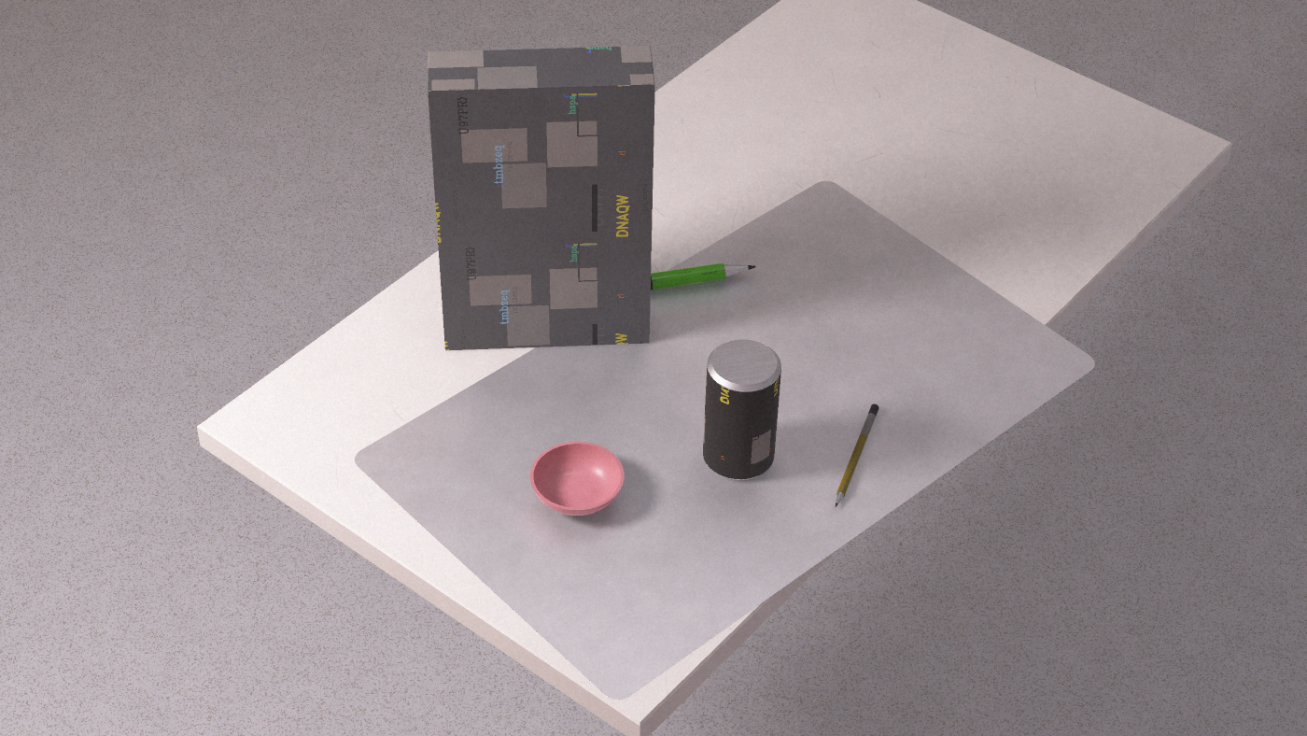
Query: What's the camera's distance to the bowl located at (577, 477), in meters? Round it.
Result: about 2.0 m
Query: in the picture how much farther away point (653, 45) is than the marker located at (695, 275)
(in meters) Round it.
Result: about 1.5 m
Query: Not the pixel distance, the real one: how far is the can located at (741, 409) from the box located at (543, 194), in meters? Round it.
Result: about 0.3 m
